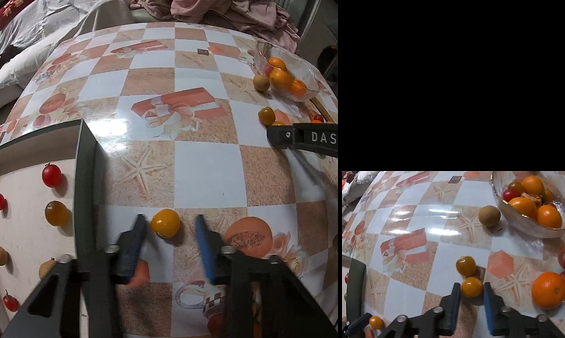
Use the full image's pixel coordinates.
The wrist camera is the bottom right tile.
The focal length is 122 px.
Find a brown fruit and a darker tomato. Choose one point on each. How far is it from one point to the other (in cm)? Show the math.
Brown fruit: at (489, 215), depth ≈ 13.2 cm
Darker tomato: at (466, 266), depth ≈ 12.1 cm
Gap in the image plane ≈ 6.1 cm
Depth gap = 13.2 - 12.1 = 1.1 cm
Distance = √(gap in the image plane² + depth gap²) = √(6.1² + 1.1²) = 6.2 cm
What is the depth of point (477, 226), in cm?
15.2
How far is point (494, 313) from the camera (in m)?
0.08
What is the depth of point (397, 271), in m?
0.15
